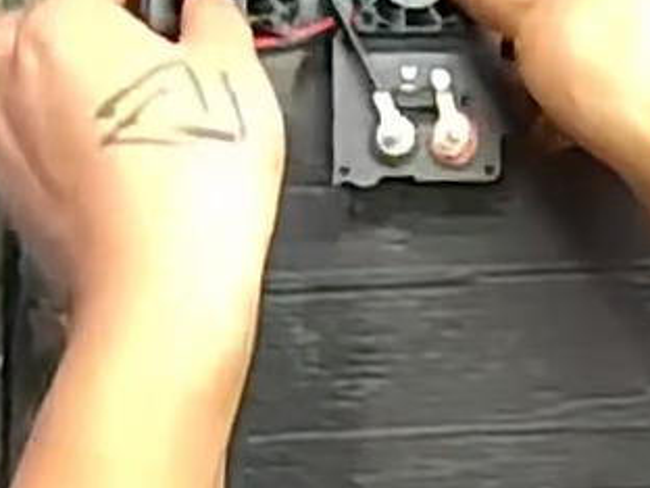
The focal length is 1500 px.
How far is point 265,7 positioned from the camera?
1.570 ft

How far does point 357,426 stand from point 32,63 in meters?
0.18

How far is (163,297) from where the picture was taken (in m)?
0.37

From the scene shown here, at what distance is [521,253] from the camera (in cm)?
51.1

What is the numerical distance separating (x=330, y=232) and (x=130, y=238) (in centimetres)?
14.1

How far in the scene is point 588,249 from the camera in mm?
512

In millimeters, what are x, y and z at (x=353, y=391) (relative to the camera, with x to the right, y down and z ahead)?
(10, 50, 516)

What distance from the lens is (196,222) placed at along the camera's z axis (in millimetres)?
381

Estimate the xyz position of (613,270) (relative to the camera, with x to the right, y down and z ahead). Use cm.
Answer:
(9.9, 0.9, 51.3)

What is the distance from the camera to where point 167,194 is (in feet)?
1.25

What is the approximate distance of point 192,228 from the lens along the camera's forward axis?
1.247 ft

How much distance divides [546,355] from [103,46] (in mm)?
195

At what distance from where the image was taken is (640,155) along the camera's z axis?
382 millimetres

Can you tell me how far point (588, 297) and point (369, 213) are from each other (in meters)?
0.08

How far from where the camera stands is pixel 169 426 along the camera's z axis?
1.176 ft

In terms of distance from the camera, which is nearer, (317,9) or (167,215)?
(167,215)

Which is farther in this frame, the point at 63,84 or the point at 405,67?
the point at 405,67

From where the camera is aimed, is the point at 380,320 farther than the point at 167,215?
Yes

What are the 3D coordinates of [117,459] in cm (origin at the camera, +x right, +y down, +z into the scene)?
(-4.7, 5.0, 35.2)

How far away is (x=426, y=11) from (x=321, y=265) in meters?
0.09

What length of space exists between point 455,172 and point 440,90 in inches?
1.06
